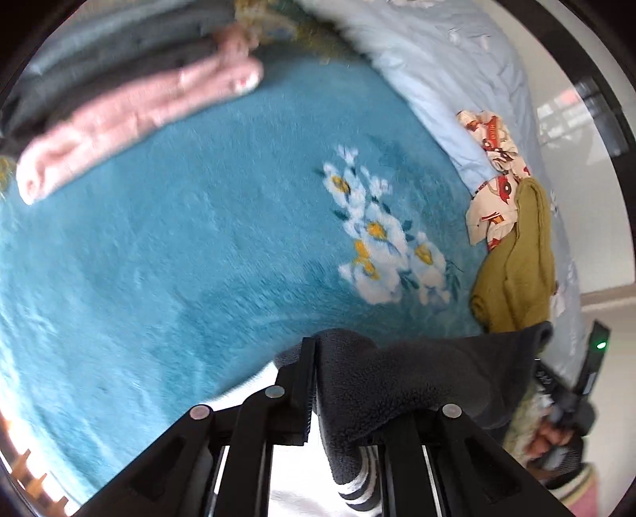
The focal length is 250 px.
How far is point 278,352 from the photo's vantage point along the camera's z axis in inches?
7.82

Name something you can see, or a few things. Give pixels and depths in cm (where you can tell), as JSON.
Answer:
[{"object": "dark fleece garment", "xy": [417, 378]}, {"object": "teal blanket", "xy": [178, 259], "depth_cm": 17.9}]

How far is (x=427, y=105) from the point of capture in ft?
1.178

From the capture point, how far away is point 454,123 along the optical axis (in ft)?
1.152

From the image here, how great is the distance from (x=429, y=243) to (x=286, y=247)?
0.200 m

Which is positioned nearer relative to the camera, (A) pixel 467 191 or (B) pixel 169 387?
(B) pixel 169 387

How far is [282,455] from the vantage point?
17.5 cm

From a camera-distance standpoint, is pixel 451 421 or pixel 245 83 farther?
pixel 245 83

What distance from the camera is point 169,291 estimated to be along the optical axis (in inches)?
6.71

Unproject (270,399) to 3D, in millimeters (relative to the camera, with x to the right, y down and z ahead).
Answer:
(-17, 41, 72)

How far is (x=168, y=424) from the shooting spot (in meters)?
0.144

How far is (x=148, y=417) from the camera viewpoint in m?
0.138

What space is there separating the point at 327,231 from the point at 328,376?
6.91 inches

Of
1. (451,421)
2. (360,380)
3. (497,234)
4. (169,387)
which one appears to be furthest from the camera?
(497,234)

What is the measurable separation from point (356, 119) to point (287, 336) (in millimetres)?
311

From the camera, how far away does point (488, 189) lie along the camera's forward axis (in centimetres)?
35.5

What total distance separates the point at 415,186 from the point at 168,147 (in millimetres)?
325

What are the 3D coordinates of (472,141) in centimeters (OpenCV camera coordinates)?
(29.0, -25.5, 35.0)
